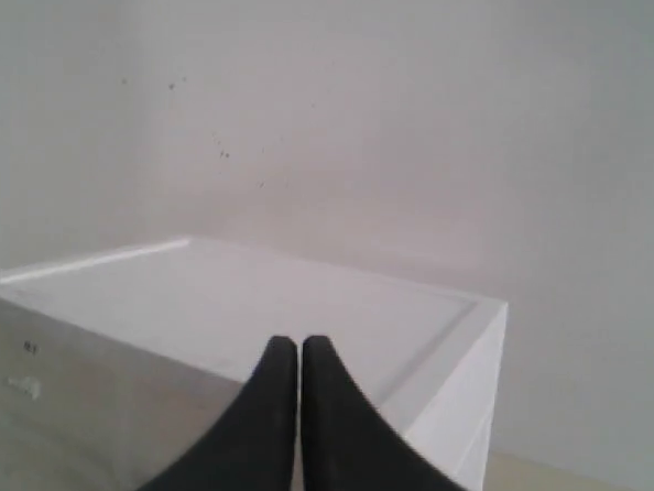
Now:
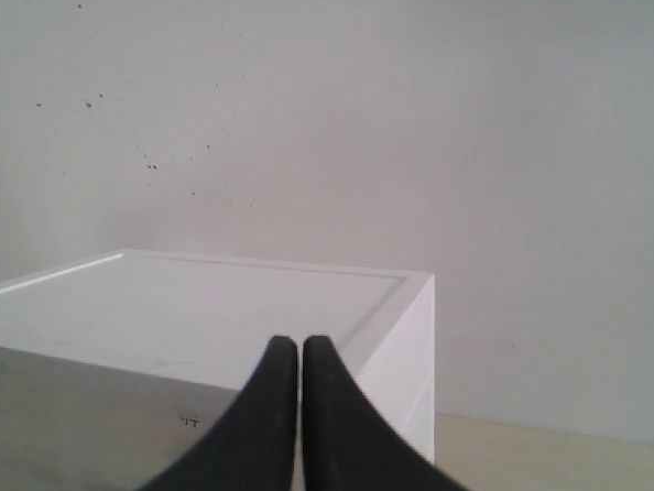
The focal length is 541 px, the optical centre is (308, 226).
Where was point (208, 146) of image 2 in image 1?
[282, 140]
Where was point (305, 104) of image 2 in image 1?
[386, 106]
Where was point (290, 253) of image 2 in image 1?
[351, 257]
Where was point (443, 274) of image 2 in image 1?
[512, 300]
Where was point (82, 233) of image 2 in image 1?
[149, 212]
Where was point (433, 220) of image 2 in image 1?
[508, 242]
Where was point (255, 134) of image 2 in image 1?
[331, 133]
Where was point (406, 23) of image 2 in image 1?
[505, 31]
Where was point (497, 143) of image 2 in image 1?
[590, 168]
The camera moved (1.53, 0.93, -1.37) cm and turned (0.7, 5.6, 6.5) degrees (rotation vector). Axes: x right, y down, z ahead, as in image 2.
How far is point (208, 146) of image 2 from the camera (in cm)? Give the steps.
Same point in image 1: (282, 140)
Lens distortion: small
Corrected for the turn = (282, 140) rotated by (-0.7, -5.6, -6.5) degrees = (219, 152)
Parallax in x = 219 − 208 = 11 px
Pixels from centre = 219 − 308 = -89 px
Depth = (focal length × move right − pixels from centre × move ahead) ÷ parallax = (541 × 1.53 − (-89) × (-1.37)) ÷ 11 = (827.73 − 121.93) ÷ 11 = 705.8 ÷ 11 = 64.2 cm
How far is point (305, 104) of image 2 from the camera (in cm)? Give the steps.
Same point in image 1: (386, 106)
Lens distortion: small
Corrected for the turn = (386, 106) rotated by (-0.7, -5.6, -6.5) degrees = (319, 109)
Parallax in x = 319 − 305 = 14 px
Pixels from centre = 319 − 308 = 11 px
Depth = (focal length × move right − pixels from centre × move ahead) ÷ parallax = (541 × 1.53 − 11 × (-1.37)) ÷ 14 = (827.73 − (-15.07)) ÷ 14 = 842.8 ÷ 14 = 60.2 cm
